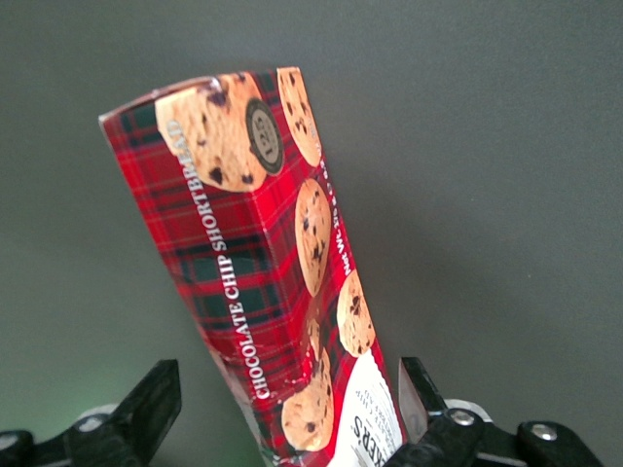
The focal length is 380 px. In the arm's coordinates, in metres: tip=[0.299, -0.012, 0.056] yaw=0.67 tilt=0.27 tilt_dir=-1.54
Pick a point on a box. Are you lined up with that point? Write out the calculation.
Box: pixel (258, 253)
Going straight down, the gripper lands at: (286, 359)
Error right in the picture ≈ 0.001 m
Error up in the picture ≈ 0.064 m
Picture right, in the arm's axes = (cos(yaw), sin(yaw)) = (cos(0.67), sin(0.67)) = (0.784, 0.621)
Picture up, in the arm's axes = (-sin(yaw), cos(yaw)) = (-0.621, 0.784)
Move = error right × picture right + error up × picture up = 0.001 × (0.784, 0.621) + 0.064 × (-0.621, 0.784) = (-0.039, 0.051) m
New position = tip + move = (0.299, -0.012) + (-0.039, 0.051) = (0.260, 0.039) m
Length of the move = √((-0.039)² + 0.051²) = 0.064 m
Lined up (within 0.02 m)? 0.064 ≥ 0.02, so no
